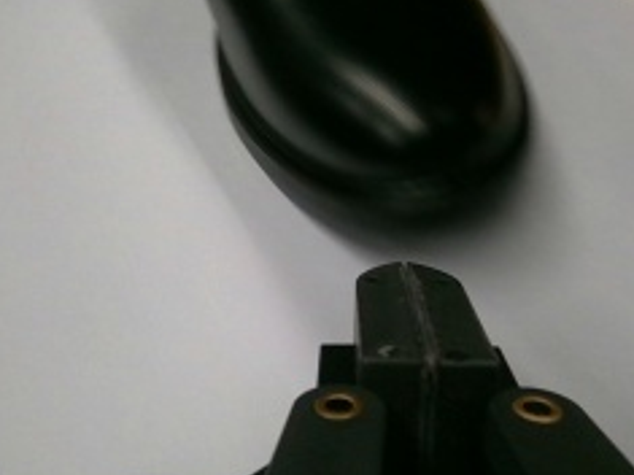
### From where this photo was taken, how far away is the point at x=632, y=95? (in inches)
8.0 in.

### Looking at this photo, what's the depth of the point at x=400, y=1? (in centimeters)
18.5 cm.

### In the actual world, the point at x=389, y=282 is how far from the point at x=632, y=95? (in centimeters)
15.6 cm.

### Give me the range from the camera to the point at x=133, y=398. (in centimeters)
16.3 cm.

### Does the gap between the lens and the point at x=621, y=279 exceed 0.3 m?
No.

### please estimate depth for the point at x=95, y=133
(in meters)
0.241 m.

